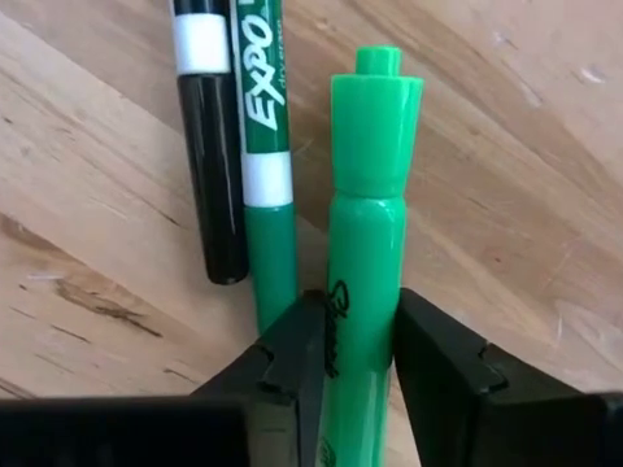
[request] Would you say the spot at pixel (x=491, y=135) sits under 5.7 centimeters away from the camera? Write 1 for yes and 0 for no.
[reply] 0
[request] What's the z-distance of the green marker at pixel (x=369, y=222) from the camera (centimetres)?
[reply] 8.1
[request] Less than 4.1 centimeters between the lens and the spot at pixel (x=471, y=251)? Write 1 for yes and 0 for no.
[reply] 0
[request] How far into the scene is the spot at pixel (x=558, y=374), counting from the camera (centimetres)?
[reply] 10.7
